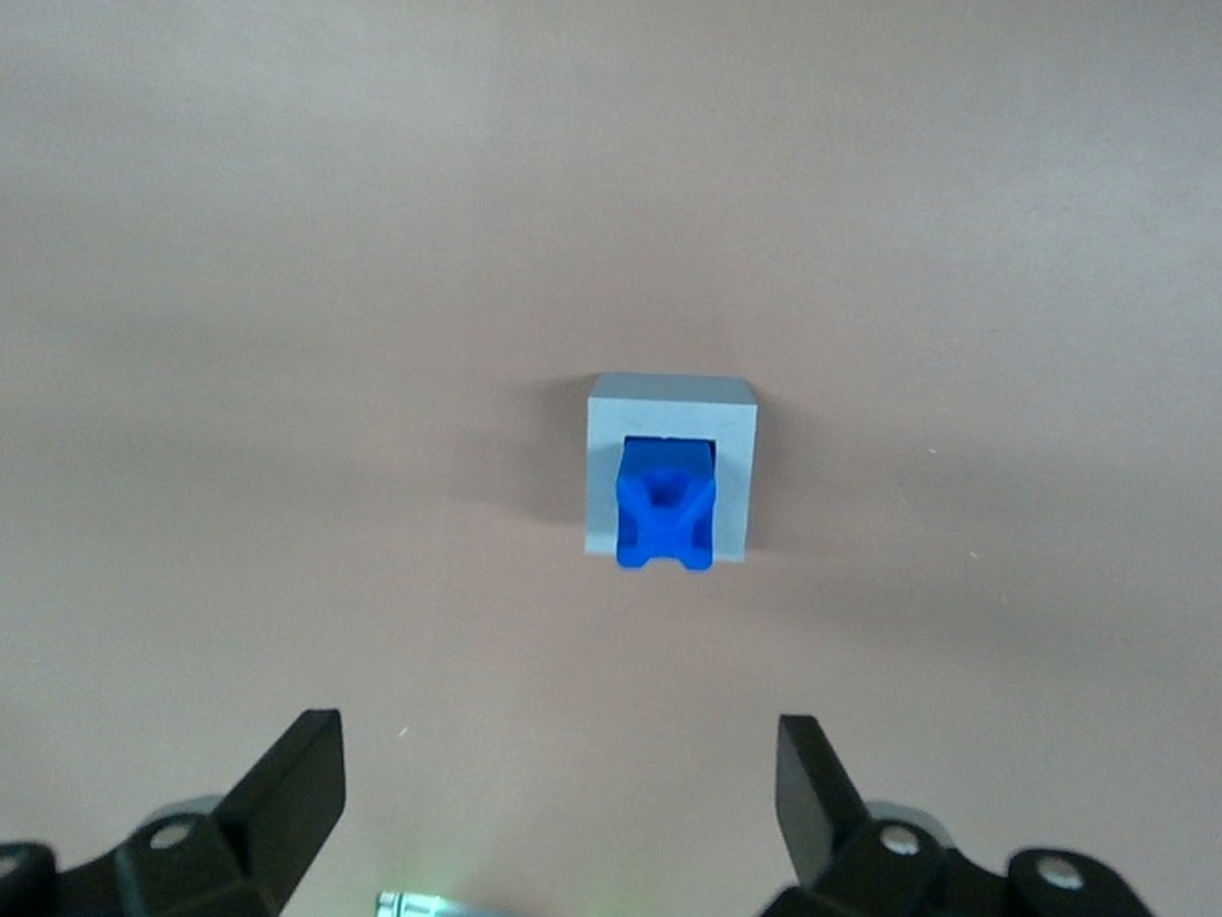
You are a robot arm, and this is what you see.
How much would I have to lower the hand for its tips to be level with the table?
Approx. 33.2 cm
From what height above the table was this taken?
Approx. 46.4 cm
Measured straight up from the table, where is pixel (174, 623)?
Approx. 0.0 cm
